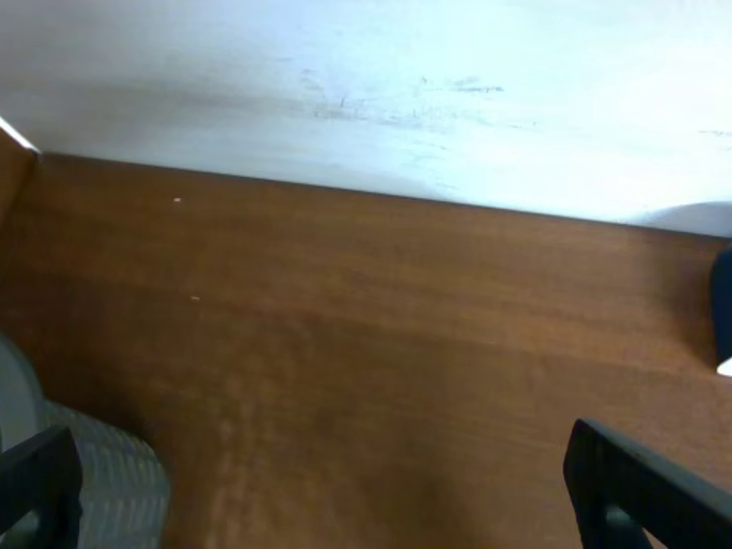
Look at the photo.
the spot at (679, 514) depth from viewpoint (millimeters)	70
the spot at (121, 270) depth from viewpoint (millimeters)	541
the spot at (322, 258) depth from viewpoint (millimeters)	537
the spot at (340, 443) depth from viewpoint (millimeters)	463
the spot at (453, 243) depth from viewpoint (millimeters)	539
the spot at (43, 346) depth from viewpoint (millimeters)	510
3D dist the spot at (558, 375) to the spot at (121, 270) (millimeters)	474
